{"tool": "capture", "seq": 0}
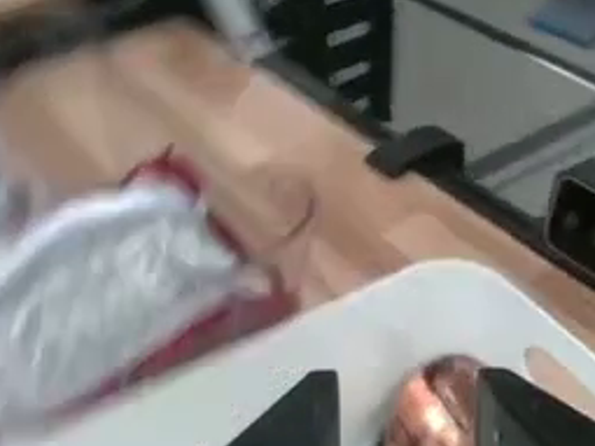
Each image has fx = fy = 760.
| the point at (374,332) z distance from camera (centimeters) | 26.5 |
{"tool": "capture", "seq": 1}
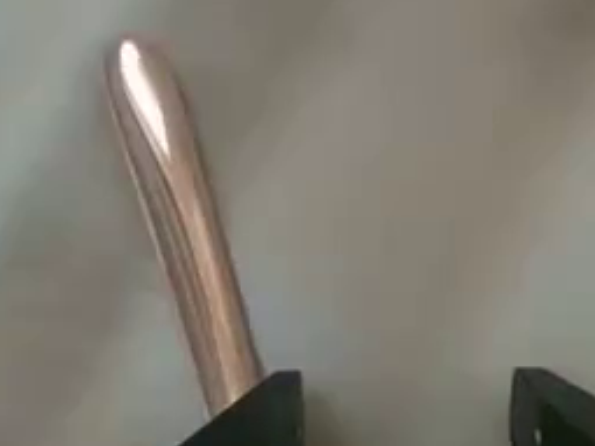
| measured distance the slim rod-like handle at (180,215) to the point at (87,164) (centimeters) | 2.1 |
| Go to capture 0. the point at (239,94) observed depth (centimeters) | 55.1 |
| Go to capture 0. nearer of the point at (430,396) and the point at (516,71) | point at (430,396) |
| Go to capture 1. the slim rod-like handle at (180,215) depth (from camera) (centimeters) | 12.7 |
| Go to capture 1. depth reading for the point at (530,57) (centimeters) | 13.1 |
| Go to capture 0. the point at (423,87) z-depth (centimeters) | 234.7 |
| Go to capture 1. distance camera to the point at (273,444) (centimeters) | 8.0 |
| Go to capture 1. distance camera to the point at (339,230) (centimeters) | 12.5 |
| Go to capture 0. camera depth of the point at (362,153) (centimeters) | 48.0 |
